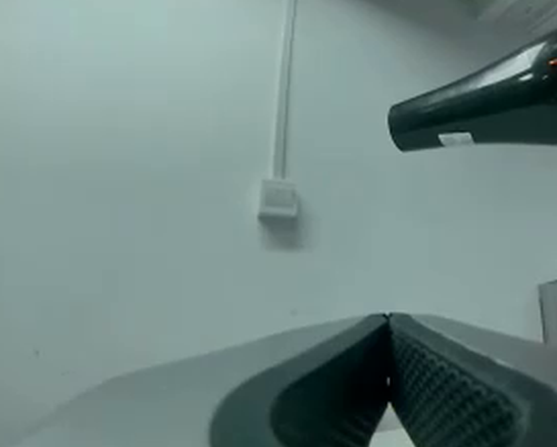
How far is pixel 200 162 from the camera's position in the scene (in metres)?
0.737

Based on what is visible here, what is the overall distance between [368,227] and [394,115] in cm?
60.9

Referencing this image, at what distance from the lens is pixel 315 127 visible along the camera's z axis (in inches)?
31.41

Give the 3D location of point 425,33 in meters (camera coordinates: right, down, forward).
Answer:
(0.518, -0.729, 0.935)

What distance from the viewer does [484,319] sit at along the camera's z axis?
82.9cm

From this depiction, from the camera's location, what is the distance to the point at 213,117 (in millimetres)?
752

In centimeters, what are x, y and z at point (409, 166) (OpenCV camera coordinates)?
(37.8, -16.6, 83.9)

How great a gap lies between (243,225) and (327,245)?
206 mm

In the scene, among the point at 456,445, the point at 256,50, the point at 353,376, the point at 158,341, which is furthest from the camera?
the point at 256,50

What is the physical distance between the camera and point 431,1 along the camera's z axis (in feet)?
3.210

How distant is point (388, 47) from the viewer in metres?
0.885

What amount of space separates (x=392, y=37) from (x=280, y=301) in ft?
3.008

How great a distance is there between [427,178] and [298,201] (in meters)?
0.409

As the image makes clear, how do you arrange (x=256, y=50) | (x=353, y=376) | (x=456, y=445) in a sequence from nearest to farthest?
(x=456, y=445) < (x=353, y=376) < (x=256, y=50)

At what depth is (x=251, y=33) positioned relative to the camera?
0.794 meters

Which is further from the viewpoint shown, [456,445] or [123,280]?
[123,280]

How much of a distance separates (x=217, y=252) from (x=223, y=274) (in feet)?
0.166

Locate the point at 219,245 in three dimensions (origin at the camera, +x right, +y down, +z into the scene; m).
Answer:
(-0.131, 0.050, 0.726)

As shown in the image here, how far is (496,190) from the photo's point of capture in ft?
2.955

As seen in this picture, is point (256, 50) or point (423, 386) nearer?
point (423, 386)

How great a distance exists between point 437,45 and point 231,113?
833mm

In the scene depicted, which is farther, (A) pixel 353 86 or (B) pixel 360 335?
(A) pixel 353 86

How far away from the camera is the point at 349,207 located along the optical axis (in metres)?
0.791
